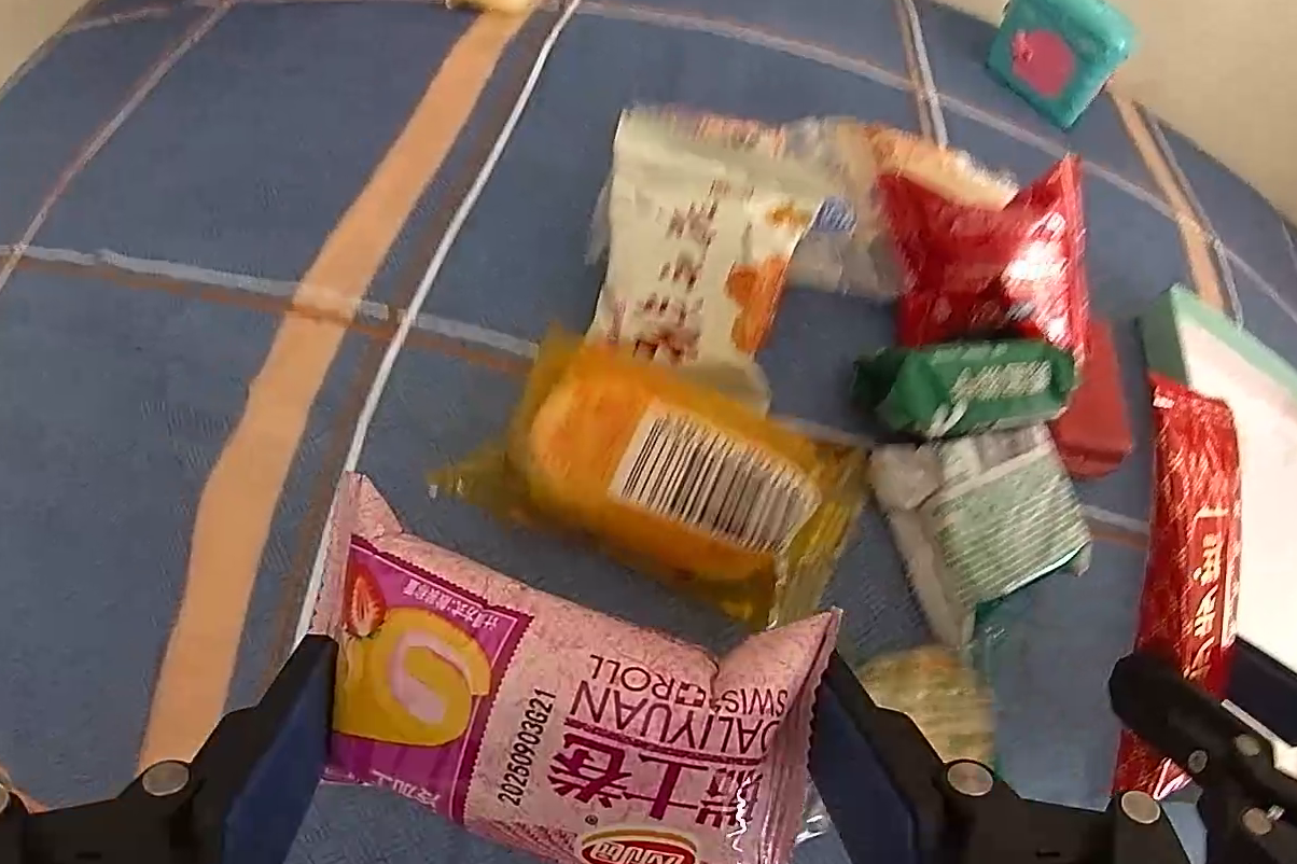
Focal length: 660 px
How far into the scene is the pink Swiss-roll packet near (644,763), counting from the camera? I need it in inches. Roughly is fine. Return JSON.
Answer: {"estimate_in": 4}
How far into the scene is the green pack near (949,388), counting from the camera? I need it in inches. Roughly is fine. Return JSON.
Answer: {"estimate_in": 7}
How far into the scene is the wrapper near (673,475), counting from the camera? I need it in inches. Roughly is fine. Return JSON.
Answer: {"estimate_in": 6}
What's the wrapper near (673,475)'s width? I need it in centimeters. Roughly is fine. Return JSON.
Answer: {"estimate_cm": 5}
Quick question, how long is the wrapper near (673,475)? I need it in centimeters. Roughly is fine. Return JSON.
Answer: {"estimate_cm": 9}
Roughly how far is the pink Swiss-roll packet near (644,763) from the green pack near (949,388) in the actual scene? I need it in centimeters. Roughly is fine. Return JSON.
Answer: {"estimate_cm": 14}
